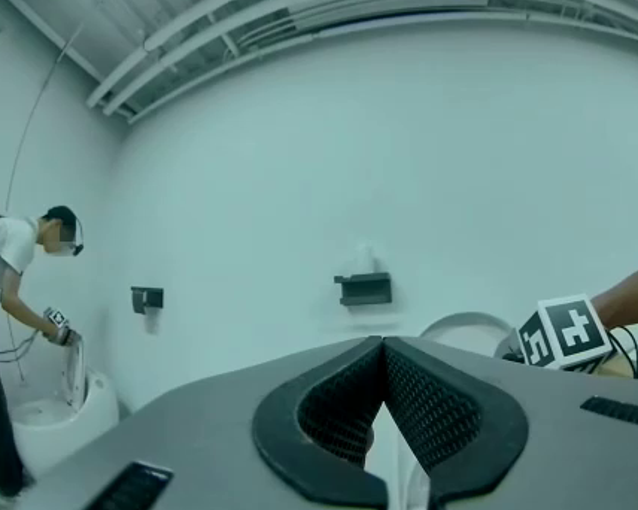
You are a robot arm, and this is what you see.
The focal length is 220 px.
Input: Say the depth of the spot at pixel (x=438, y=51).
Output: Roughly 78.6 centimeters
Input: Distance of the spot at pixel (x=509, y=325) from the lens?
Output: Roughly 41.3 centimeters
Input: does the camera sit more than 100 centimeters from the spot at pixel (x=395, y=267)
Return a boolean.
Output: False
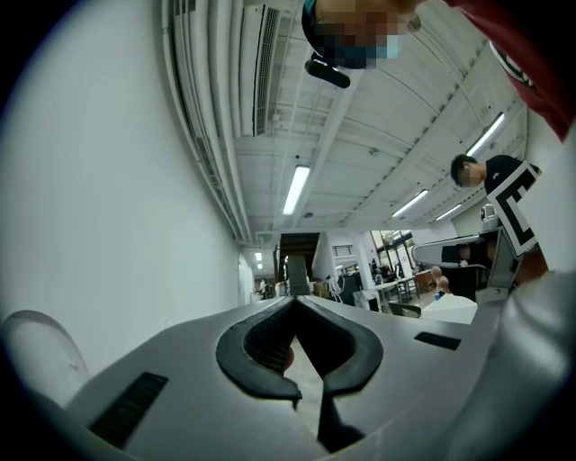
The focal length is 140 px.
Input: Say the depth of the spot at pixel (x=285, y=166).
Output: Roughly 199.7 centimeters
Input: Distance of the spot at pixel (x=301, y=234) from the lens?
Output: Roughly 414.6 centimeters
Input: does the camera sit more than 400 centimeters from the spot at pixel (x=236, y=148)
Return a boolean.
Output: False
